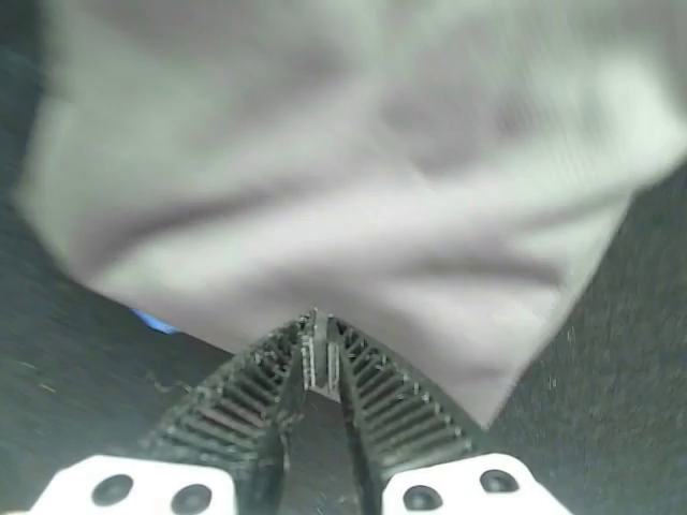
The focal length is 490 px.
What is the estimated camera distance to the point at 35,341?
0.204 m

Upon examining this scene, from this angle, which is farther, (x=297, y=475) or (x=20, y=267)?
(x=297, y=475)

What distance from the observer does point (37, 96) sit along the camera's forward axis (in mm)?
166

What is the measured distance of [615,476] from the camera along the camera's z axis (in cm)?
24.6

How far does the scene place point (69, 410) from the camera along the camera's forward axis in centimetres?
21.9

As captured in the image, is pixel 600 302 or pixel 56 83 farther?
pixel 600 302

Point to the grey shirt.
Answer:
(354, 161)

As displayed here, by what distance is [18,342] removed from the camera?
0.204 meters

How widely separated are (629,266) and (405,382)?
0.145 m

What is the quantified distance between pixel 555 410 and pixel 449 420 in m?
0.163

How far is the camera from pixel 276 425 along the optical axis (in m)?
0.095

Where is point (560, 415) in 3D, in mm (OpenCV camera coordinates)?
(104, 77, 229)

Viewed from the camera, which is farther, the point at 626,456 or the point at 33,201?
the point at 626,456

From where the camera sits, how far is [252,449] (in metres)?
0.085

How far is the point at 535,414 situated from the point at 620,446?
51 mm

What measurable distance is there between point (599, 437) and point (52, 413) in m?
0.255

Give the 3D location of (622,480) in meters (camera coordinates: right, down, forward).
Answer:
(0.143, 0.116, 0.246)

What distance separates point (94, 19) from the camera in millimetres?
148
